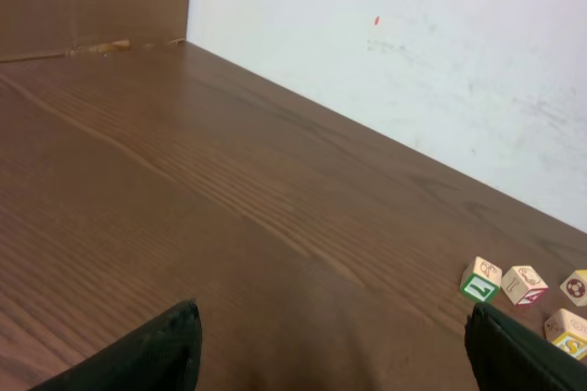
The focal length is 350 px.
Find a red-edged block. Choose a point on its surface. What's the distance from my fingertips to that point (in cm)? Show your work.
Where the fingertips would meet: at (331, 321), depth ~ 9.5 cm
Red-edged block: at (525, 285), depth ~ 36.4 cm
Ahead = object depth - fingertip depth = 36.4 - 9.5 = 26.9 cm
Right of the fingertips ~ 19.8 cm
Down from the fingertips ~ 5.9 cm
Distance = sqrt(ahead**2 + right**2 + down**2) = sqrt(26.9**2 + 19.8**2 + 5.9**2) = 33.9 cm
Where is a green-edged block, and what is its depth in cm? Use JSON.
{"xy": [481, 280], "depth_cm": 35.3}
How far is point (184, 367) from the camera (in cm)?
8.6
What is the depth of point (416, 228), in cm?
43.2
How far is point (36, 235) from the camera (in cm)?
26.7
